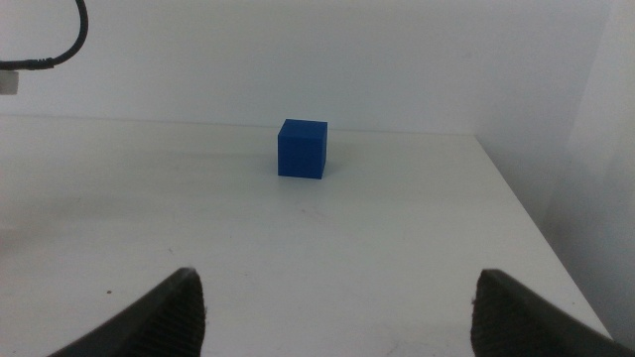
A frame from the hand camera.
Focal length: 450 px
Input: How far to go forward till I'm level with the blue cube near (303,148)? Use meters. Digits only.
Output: 0.37
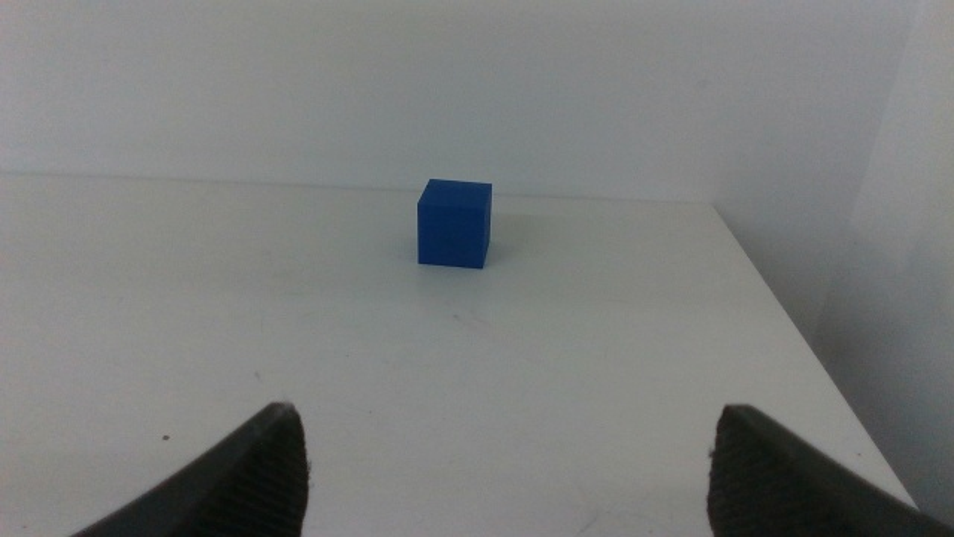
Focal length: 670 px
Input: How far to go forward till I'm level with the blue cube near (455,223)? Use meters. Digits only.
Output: 0.37
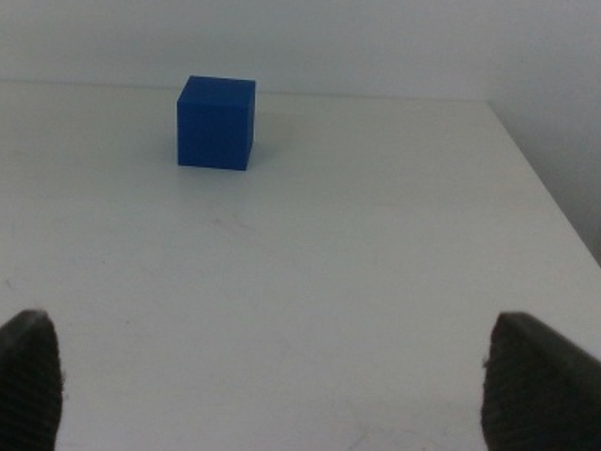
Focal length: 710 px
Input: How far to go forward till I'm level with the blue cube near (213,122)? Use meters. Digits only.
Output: 0.37
